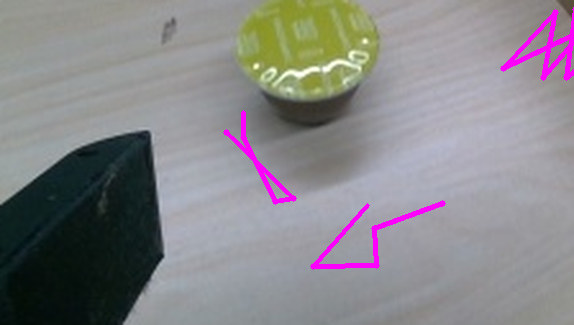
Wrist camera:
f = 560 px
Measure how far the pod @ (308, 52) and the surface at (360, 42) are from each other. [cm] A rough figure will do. 2 centimeters
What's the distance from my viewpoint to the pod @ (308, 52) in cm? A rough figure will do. 20 centimeters
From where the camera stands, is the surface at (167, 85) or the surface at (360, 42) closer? the surface at (360, 42)
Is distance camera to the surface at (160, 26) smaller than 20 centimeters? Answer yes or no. no
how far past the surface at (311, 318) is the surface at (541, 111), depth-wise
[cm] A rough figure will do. 3 centimeters
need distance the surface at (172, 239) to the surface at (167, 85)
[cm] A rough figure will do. 7 centimeters
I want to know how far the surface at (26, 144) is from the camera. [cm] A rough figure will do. 24 centimeters
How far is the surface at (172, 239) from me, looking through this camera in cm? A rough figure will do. 21 centimeters
